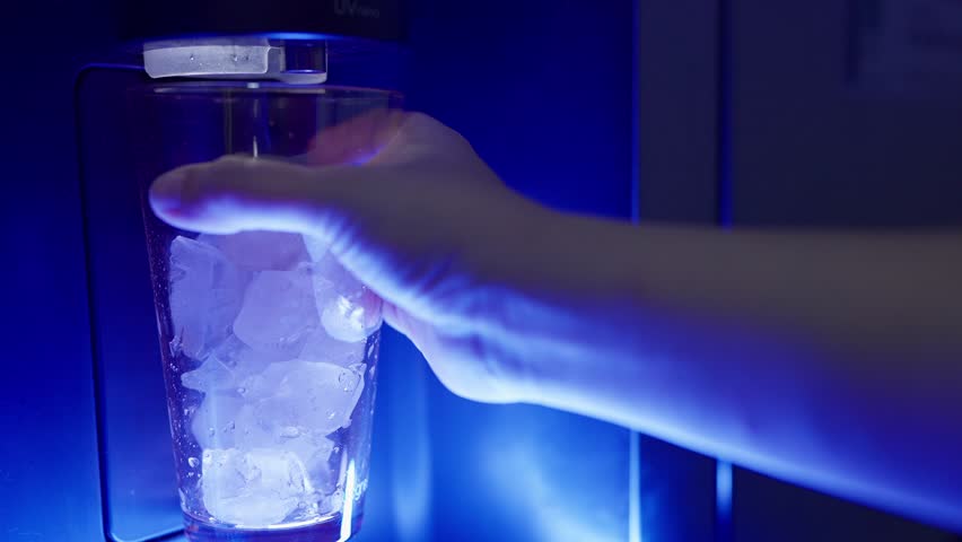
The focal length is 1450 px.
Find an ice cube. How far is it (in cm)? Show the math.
Pixel: (202, 296)
Edges: (201, 243), (203, 356)
Size in pixels = √((203 − 201)² + (356 − 243)²) = 113 px
True size ≈ 3.8 cm
Depth = focal length × true size ÷ size in pixels = 1450 × 3.8 ÷ 113 = 48.8 cm
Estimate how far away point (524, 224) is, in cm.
48.7
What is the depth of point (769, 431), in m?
0.456
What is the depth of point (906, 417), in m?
0.439
